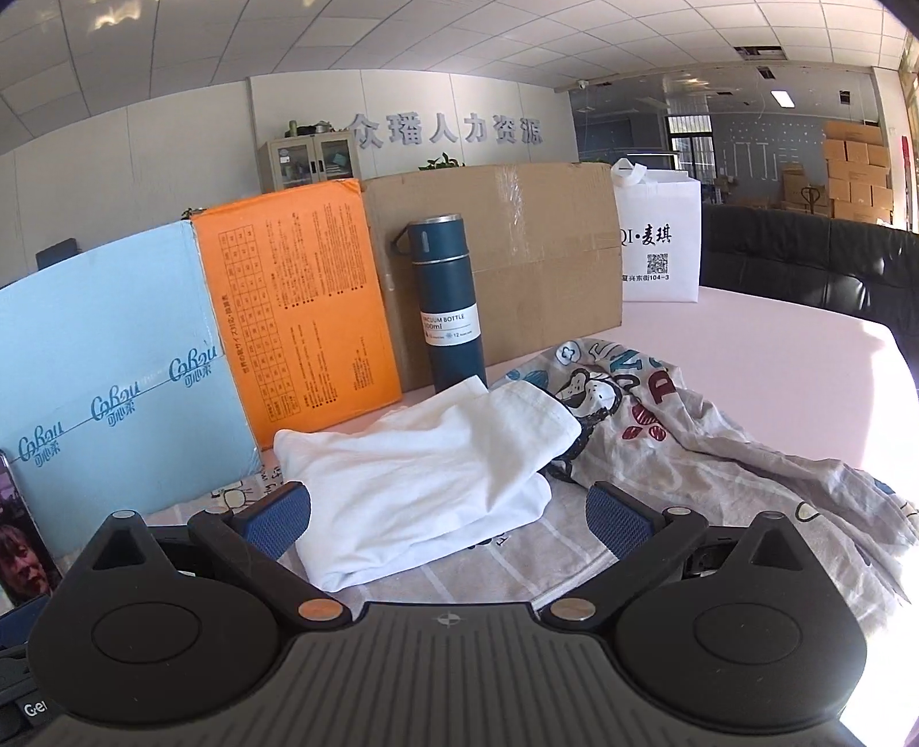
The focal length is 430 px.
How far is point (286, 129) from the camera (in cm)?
338.0
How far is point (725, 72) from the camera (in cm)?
328.6
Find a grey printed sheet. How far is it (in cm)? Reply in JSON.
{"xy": [678, 453], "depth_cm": 31.4}
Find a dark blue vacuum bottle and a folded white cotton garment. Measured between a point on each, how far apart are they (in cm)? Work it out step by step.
Dark blue vacuum bottle: pixel (448, 299), depth ≈ 47.6 cm
Folded white cotton garment: pixel (425, 493), depth ≈ 31.2 cm
Difference in the image plane ≈ 17.7 cm
Depth difference = 47.6 - 31.2 = 16.4 cm
Total distance = √(difference in the image plane² + depth difference²) = √(17.7² + 16.4²) = 24.1 cm
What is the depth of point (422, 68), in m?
3.905
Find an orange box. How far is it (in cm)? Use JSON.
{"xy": [299, 310], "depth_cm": 47.0}
